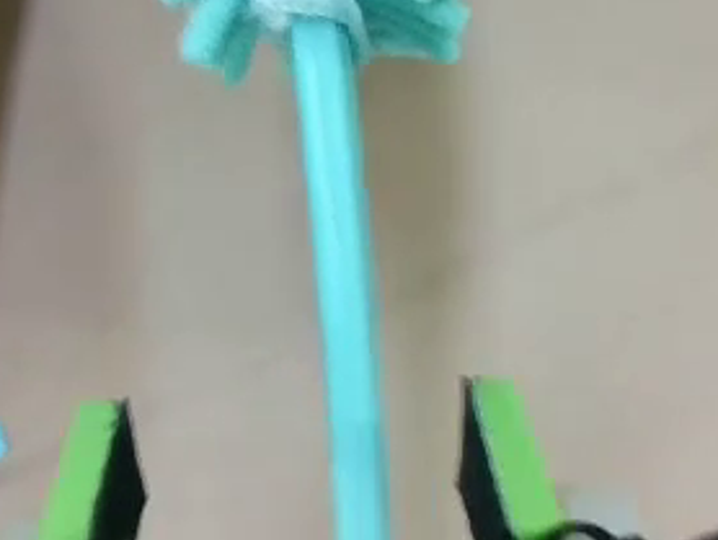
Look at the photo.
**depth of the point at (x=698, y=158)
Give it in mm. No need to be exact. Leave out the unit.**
435

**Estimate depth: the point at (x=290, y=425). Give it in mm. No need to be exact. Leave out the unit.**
426

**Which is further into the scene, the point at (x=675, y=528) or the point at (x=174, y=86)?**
point at (x=174, y=86)

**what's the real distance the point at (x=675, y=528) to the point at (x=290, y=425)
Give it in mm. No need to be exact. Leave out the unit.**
184

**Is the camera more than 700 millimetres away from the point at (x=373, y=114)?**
no

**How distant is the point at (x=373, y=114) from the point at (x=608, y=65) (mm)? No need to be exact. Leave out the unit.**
120

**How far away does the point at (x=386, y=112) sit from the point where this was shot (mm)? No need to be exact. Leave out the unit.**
453

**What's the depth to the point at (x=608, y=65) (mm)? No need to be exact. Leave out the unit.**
447

